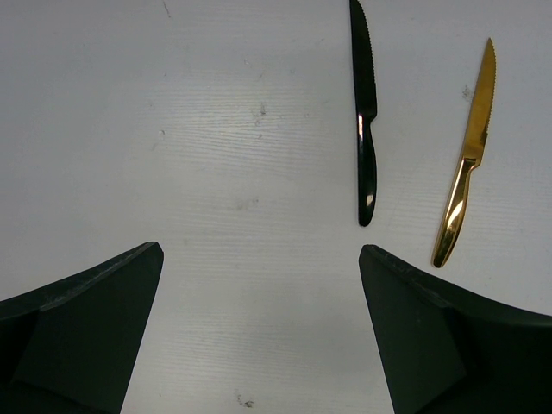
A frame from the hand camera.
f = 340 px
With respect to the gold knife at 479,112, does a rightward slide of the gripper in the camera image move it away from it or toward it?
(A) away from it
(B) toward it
B
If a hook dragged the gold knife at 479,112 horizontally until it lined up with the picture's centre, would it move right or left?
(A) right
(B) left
B
